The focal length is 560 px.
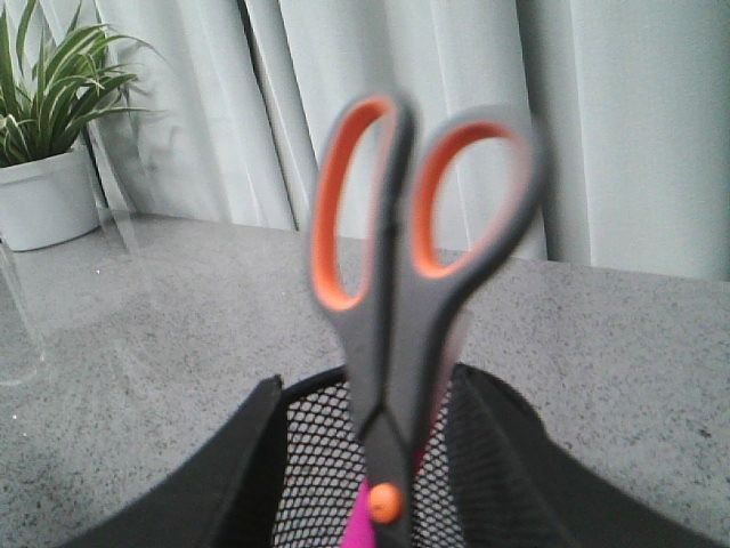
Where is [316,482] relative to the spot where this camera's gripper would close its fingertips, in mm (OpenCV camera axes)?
(-25, 68, 137)

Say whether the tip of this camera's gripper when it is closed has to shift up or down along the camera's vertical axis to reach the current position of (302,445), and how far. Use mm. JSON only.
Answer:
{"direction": "down", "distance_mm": 50}

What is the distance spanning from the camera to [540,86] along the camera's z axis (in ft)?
1.51

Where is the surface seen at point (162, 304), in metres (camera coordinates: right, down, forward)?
(-0.203, 0.041, 0.551)

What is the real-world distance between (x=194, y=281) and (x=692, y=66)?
488mm

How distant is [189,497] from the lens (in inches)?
2.82

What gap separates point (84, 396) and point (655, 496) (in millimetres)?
358

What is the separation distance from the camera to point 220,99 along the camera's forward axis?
720mm

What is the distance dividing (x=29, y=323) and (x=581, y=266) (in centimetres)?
52.8

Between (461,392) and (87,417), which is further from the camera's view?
(87,417)

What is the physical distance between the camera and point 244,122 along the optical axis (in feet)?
2.23

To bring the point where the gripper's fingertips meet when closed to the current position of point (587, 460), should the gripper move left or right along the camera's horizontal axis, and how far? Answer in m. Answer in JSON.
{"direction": "right", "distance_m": 0.100}

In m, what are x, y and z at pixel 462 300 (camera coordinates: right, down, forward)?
(0.018, 0.007, 0.105)

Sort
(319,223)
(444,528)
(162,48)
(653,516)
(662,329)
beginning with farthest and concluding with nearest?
(162,48)
(662,329)
(444,528)
(319,223)
(653,516)

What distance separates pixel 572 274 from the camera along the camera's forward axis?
452 mm

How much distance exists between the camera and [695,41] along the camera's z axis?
371 millimetres

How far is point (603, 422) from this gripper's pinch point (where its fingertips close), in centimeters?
20.6

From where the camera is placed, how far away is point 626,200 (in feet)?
1.39

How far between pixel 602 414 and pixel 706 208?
0.20 m

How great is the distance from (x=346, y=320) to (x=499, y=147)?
1.264 ft

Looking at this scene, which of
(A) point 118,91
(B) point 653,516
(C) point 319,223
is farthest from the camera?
(A) point 118,91

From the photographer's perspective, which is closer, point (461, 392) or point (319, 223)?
point (461, 392)

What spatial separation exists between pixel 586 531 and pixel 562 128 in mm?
446

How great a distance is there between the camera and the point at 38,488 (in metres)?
0.31

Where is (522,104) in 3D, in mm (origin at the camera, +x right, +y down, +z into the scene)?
(126, -129, 459)

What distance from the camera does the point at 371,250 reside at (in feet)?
0.39

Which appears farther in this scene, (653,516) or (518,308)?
(518,308)
